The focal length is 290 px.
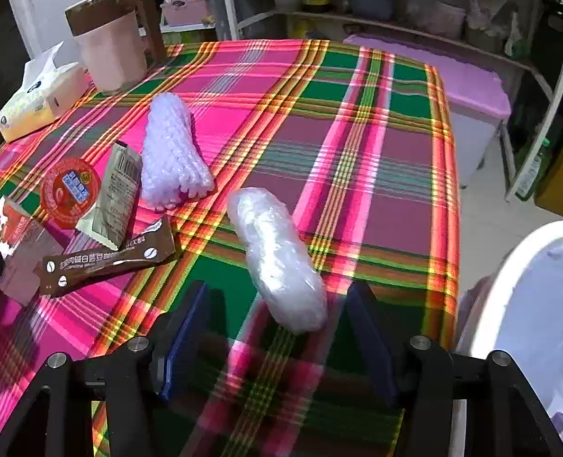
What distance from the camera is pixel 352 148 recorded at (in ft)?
0.60

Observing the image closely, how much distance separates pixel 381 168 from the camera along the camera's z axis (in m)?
0.17

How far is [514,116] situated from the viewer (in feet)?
2.64

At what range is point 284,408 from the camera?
10.0 cm

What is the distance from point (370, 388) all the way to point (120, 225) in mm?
153

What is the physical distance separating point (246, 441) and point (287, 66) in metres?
0.31

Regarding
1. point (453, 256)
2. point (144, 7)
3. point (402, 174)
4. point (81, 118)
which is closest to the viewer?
point (453, 256)

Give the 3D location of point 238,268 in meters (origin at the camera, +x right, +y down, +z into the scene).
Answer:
(-0.021, 0.020, 0.140)

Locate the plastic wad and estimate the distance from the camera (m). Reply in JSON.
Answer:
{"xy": [278, 255], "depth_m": 0.119}

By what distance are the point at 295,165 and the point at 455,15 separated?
96.0 centimetres

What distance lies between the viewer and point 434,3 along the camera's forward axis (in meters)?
0.64

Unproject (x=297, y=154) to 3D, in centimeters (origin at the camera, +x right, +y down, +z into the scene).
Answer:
(1.0, -4.8, 18.5)

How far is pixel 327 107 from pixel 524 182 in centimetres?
88.9

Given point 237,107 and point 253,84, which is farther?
point 253,84

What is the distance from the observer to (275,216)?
0.415 feet

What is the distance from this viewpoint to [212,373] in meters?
0.11

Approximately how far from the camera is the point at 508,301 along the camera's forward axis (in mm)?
104

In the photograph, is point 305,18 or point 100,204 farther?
point 305,18
